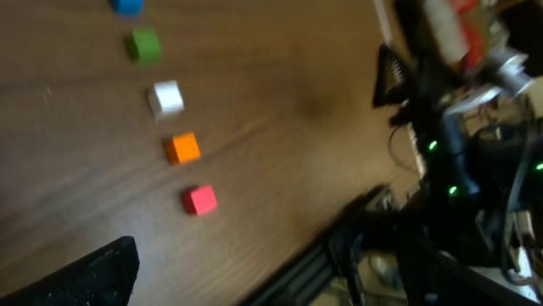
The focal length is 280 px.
Q: Would you mind estimating how wide the red cube at pixel column 198, row 199 is?
A: 3.6 cm
Q: How much distance separates the camera from the green cube at pixel column 144, row 45?
A: 30.6 cm
Q: How wide does the hand have to open to take the solid orange cube at pixel column 181, row 147?
A: 3.6 cm
Q: From where this photo was taken, how far away is the red cube at pixel column 198, row 199?
A: 31.6 cm
